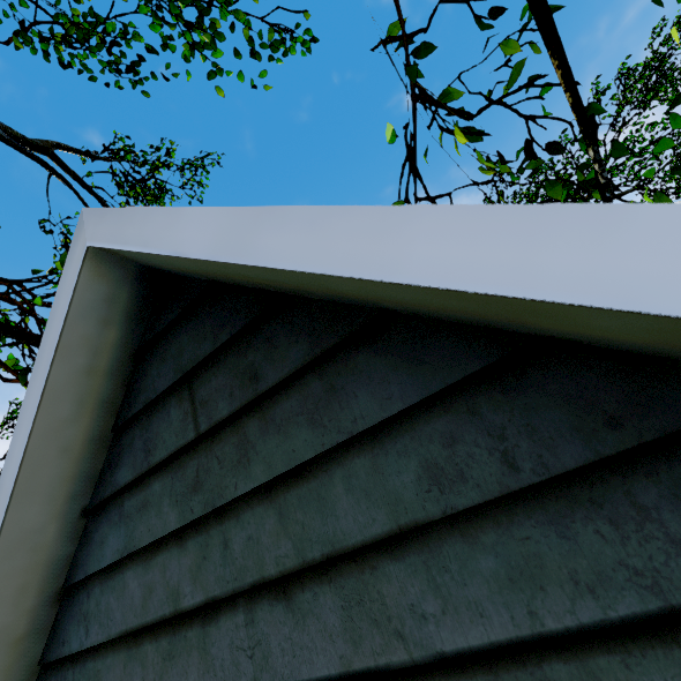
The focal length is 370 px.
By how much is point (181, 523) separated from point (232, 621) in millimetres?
351

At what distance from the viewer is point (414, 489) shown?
0.86 metres

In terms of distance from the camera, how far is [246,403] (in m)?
1.18

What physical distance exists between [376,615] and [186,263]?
107cm

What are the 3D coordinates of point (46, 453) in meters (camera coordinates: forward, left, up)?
(1.40, 1.14, -0.44)

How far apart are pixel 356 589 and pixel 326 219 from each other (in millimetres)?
873

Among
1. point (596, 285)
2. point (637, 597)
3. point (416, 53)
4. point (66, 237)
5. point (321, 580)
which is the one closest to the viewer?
point (596, 285)

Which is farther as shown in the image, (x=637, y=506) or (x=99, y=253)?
(x=99, y=253)

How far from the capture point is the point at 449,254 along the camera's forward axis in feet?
1.99

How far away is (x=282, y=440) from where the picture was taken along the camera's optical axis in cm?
109

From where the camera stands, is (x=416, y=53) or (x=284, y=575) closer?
(x=284, y=575)

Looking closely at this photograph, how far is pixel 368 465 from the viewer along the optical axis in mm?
938

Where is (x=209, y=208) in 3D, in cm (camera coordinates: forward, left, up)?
(98, 35, 35)

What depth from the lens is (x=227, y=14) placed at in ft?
16.1

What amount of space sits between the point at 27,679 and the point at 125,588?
804 millimetres

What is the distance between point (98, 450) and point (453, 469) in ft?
4.92

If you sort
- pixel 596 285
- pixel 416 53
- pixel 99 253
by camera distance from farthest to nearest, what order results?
pixel 416 53 > pixel 99 253 > pixel 596 285

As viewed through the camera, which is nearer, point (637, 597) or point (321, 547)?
point (637, 597)

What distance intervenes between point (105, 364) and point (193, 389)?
0.45 metres

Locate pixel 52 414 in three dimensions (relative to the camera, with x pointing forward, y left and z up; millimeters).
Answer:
(1384, 1106, -287)

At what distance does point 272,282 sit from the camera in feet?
3.36

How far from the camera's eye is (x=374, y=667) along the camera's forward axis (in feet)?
2.73

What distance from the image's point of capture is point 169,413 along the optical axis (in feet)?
4.60
